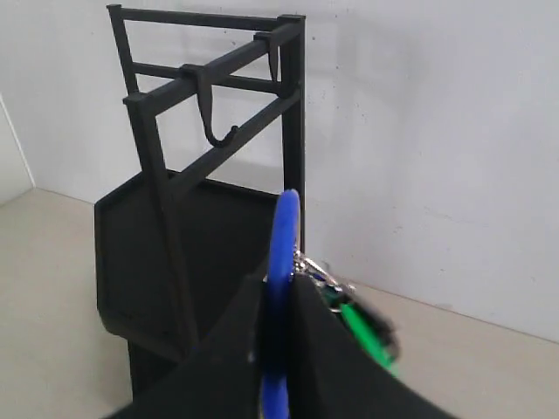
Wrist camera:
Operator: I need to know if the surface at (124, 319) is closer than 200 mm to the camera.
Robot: nope
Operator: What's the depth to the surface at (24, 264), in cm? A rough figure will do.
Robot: That's 72 cm.
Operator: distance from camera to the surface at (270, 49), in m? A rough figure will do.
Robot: 0.34 m or so.
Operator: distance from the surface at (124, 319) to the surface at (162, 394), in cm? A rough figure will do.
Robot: It's about 35 cm.
